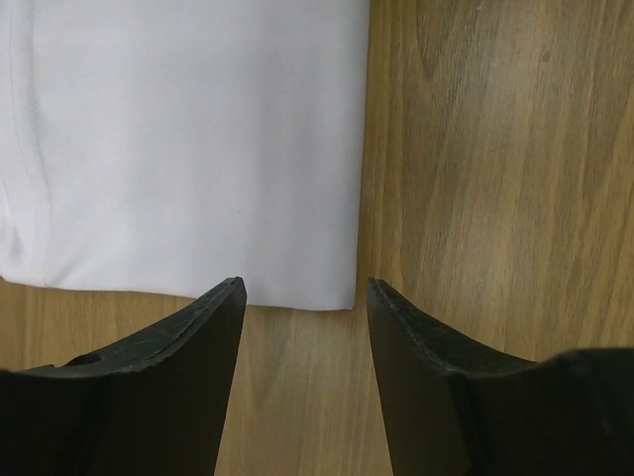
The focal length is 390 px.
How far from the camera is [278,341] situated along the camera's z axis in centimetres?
19.2

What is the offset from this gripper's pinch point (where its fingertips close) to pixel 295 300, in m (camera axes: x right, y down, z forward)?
(-0.005, 0.010, 0.030)

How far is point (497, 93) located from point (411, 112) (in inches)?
1.44

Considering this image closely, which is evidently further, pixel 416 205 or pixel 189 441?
pixel 416 205

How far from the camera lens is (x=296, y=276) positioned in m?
0.18

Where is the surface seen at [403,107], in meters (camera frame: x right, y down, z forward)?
(0.037, -0.059, 0.169)

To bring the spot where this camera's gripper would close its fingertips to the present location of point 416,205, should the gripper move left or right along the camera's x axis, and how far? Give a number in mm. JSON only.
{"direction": "right", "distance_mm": 49}

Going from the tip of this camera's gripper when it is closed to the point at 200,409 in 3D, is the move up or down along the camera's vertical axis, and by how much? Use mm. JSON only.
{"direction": "down", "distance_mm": 25}

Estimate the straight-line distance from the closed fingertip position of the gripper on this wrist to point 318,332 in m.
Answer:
0.05

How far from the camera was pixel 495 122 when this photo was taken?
0.17 meters

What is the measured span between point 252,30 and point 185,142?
55mm

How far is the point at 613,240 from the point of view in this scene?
0.17 m

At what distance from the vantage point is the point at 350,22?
0.16m

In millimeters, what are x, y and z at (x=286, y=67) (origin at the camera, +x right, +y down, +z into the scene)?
(-14, -73, 161)

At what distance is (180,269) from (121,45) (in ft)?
0.33

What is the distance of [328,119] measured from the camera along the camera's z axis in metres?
0.16

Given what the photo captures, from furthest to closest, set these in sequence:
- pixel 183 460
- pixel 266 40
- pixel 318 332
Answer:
1. pixel 318 332
2. pixel 266 40
3. pixel 183 460

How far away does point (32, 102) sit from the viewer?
0.17 m

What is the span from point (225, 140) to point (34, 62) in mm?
92

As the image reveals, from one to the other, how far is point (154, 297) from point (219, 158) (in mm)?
81

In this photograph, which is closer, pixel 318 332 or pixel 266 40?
pixel 266 40

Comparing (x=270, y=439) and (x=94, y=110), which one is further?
(x=270, y=439)

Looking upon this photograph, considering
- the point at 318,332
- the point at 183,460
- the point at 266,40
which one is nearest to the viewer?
the point at 183,460

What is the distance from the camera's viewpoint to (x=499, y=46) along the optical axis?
16.0cm

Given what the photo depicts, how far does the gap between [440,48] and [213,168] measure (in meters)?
0.11

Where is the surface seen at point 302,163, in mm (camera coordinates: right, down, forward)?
(-7, -35, 168)

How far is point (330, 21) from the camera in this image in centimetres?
15.7
